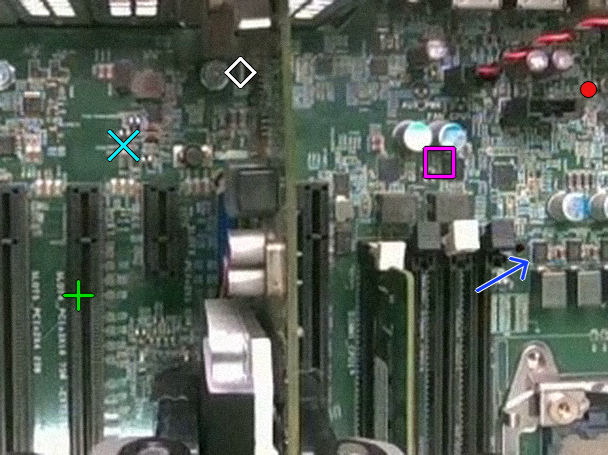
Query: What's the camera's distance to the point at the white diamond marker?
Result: 7.9 inches.
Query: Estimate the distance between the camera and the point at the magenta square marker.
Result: 8.5 inches.
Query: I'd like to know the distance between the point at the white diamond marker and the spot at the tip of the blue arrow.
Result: 3.9 inches.
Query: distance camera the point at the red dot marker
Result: 8.8 inches.
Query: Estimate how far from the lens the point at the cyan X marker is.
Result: 7.8 inches.
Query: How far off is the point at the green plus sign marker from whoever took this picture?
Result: 7.8 inches.
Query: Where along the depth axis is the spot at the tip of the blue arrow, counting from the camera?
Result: 8.9 inches.
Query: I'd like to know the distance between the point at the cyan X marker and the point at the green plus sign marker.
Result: 1.7 inches.
